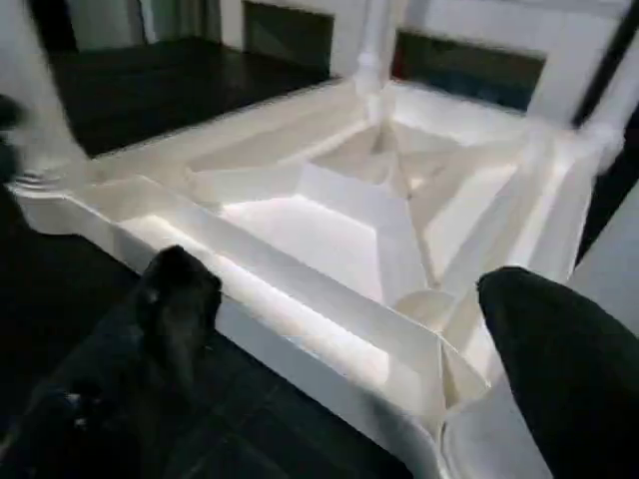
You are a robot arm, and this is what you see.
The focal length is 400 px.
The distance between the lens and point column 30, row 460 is 52 millimetres.
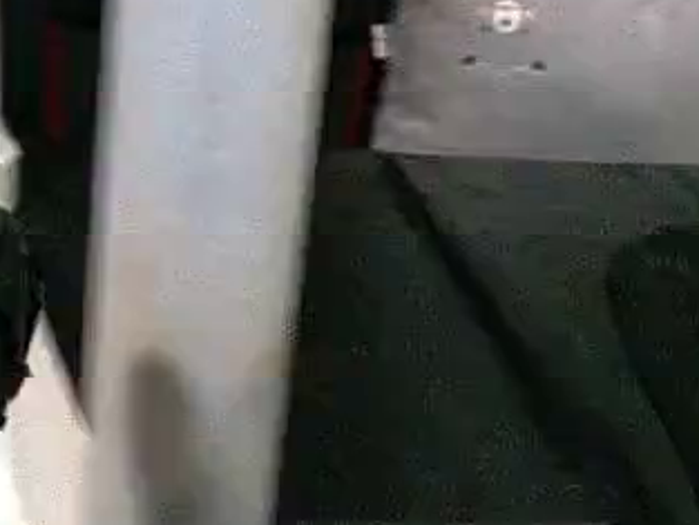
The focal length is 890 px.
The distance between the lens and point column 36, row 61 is 674 millimetres.
